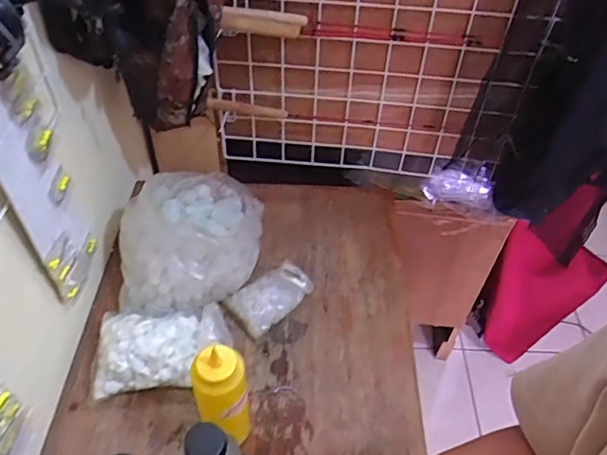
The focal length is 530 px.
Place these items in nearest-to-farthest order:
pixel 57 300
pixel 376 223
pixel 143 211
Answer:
1. pixel 57 300
2. pixel 143 211
3. pixel 376 223

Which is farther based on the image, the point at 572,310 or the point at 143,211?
the point at 572,310

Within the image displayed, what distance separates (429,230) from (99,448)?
2.494 ft

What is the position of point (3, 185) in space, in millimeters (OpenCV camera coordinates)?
(-305, -43, 535)

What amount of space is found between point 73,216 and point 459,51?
0.62 m

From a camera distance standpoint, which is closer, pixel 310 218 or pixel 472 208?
pixel 310 218

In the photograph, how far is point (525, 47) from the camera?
80.8cm

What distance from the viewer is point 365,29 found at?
814mm

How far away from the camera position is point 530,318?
64.73 inches

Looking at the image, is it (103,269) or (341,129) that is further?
(341,129)

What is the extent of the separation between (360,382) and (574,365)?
408 millimetres

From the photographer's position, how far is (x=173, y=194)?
0.83 metres

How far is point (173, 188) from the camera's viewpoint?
82.8 cm

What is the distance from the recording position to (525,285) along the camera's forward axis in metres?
1.62

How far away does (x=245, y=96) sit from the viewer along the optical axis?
940mm

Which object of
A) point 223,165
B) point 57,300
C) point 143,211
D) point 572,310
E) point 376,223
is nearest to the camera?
point 57,300

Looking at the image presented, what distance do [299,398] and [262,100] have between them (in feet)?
1.69

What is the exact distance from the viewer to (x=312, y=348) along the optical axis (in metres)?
0.78

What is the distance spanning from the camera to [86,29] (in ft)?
2.00

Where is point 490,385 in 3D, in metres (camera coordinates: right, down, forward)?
(0.535, 0.454, 1.512)

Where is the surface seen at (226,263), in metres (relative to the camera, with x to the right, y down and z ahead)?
(-0.110, 0.052, 0.755)

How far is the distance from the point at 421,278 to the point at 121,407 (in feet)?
2.59

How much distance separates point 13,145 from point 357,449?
53.9 centimetres
